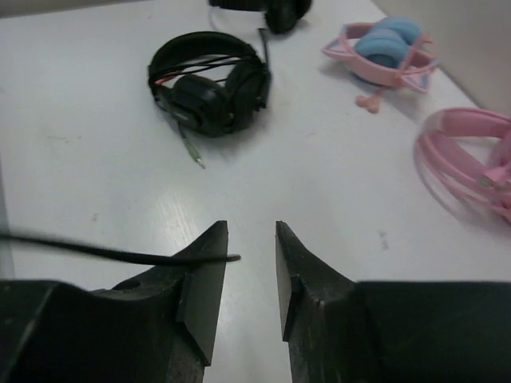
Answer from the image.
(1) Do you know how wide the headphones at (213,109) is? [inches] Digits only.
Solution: 6.2
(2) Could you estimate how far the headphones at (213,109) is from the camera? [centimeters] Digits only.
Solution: 36.6
